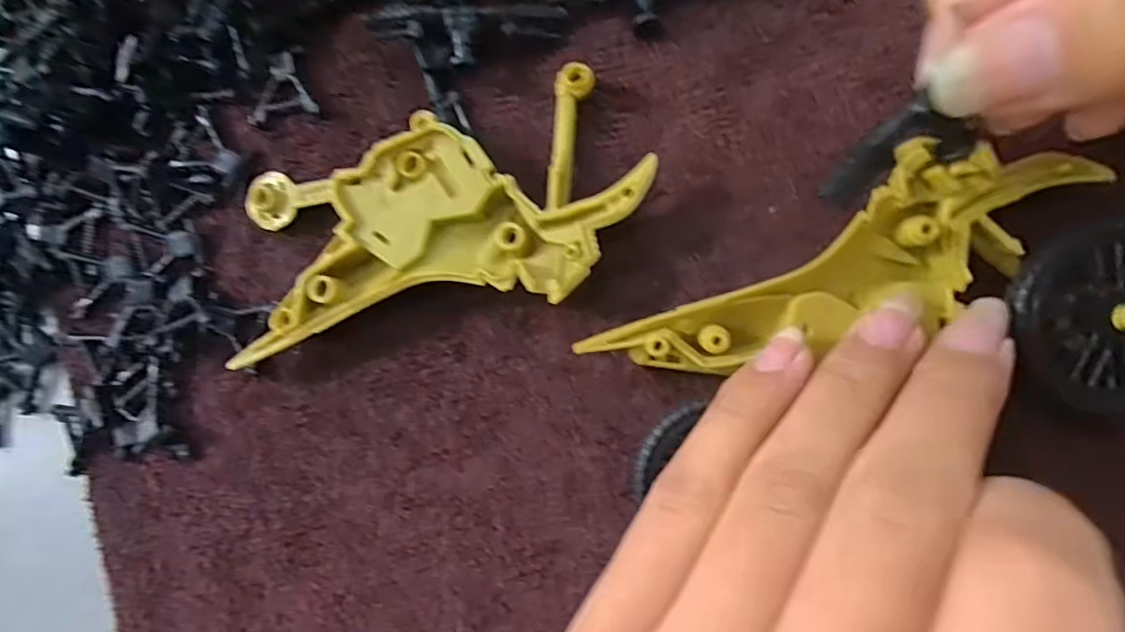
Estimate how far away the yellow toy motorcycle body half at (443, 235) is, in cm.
13.9
